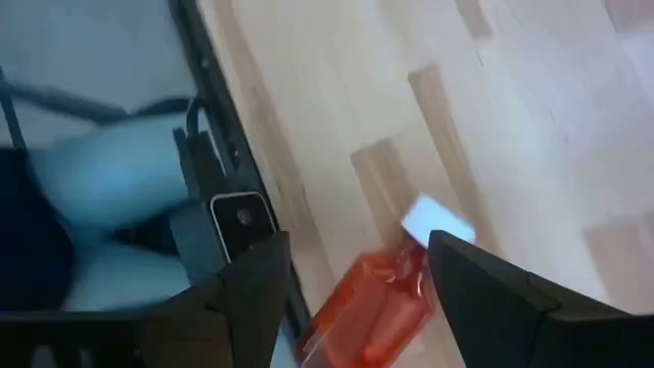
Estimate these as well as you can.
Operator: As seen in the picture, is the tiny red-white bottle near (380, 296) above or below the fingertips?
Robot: Below
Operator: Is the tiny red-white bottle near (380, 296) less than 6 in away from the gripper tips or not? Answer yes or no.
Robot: Yes
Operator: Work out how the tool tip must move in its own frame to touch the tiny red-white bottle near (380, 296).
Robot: Right by 0.6 in; down by 2.3 in; forward by 1.7 in
